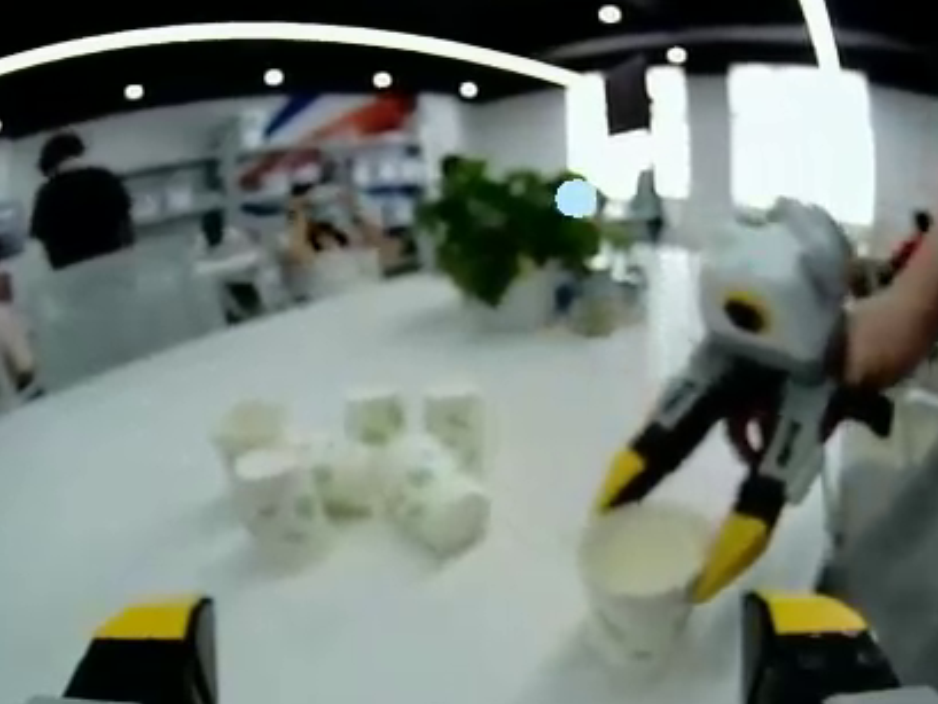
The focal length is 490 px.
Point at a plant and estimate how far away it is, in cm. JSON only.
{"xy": [496, 230], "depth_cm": 73.3}
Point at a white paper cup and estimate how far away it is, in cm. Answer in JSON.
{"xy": [643, 551], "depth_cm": 22.9}
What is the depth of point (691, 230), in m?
4.804
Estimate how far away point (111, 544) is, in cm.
35.7
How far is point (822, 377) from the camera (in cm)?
20.7
